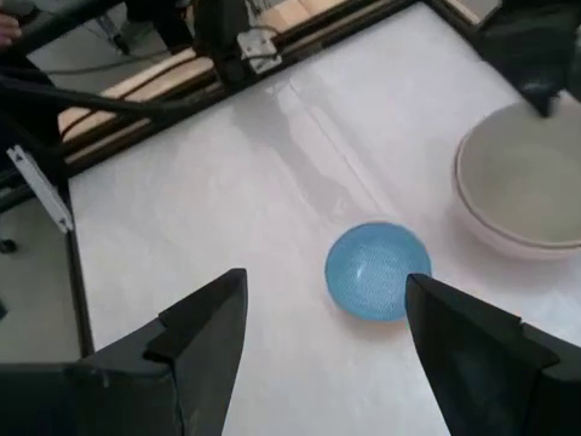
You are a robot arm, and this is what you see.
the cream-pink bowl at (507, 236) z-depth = 413mm.
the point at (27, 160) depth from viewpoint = 654mm.
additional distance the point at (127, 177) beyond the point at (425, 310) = 618mm.
